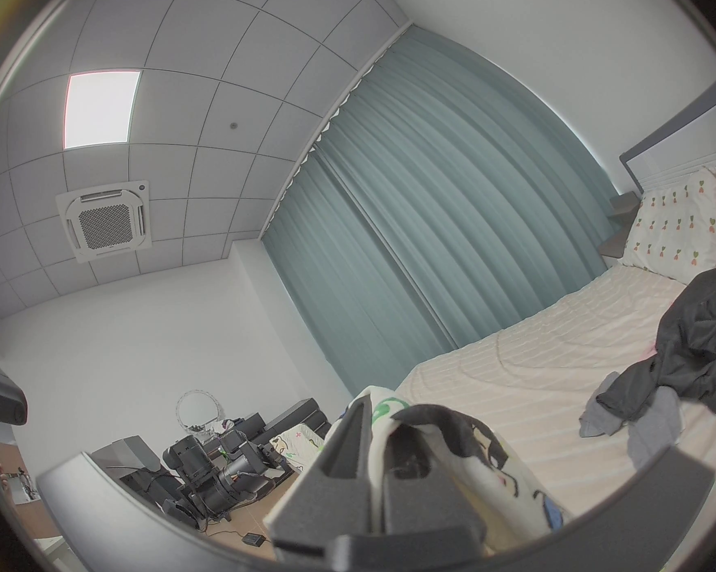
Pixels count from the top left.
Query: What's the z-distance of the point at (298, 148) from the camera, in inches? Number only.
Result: 82.6
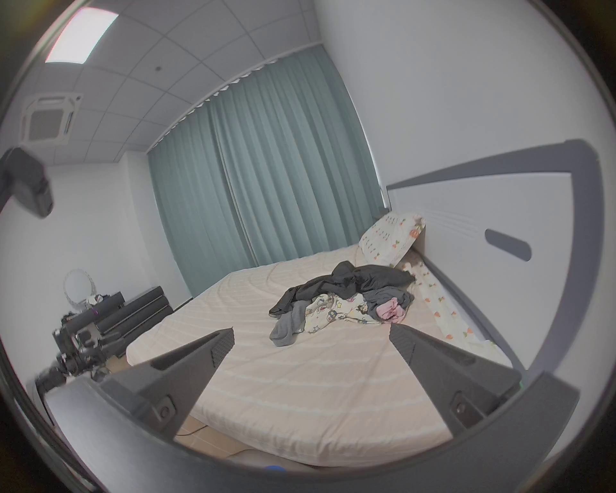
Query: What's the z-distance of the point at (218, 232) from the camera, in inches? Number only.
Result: 84.1
